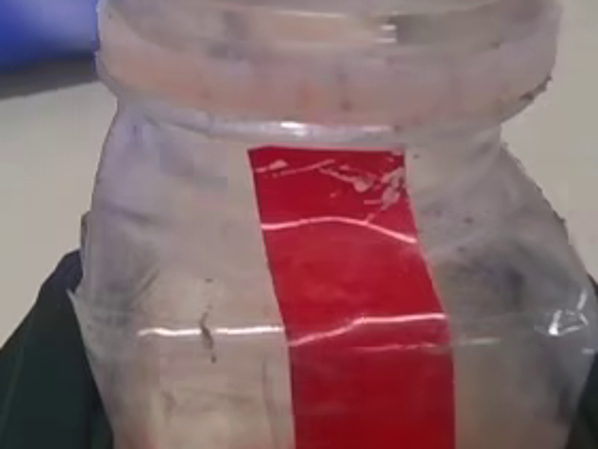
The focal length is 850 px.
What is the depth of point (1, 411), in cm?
6.7
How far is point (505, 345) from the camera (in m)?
0.061
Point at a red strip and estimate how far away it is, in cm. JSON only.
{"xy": [367, 326], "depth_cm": 6.0}
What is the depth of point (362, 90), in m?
0.065
